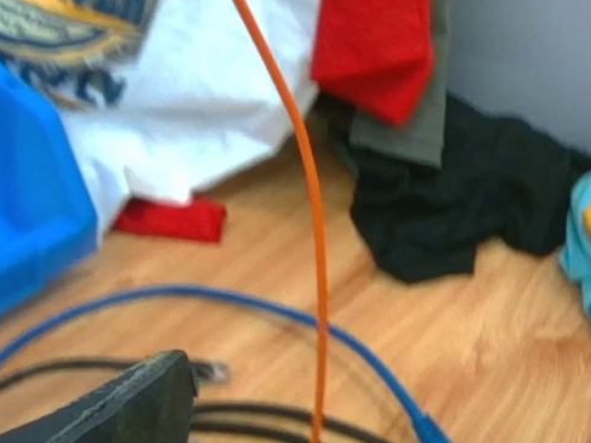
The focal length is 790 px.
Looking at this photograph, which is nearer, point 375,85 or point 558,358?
point 558,358

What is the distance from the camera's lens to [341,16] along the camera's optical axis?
48.3cm

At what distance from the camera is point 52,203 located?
492 millimetres

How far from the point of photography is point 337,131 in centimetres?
61.5

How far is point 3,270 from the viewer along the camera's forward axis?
45.3 centimetres

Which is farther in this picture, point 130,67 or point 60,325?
point 130,67

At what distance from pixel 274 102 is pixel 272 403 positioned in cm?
20.9

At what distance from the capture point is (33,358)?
456 millimetres

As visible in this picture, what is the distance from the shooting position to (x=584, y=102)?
591 millimetres

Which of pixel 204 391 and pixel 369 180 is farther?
pixel 369 180

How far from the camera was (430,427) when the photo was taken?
37.8 cm

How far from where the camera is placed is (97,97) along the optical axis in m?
0.562

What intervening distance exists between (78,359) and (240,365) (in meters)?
0.086

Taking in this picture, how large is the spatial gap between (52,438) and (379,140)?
46.1cm

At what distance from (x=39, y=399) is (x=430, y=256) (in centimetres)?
24.6

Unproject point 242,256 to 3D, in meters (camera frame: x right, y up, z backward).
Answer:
(-0.033, -0.024, -0.531)

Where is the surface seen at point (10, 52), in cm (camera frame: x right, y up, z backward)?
(-17.4, 10.4, -52.9)

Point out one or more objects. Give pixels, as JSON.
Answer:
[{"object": "orange cable", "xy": [322, 289]}]
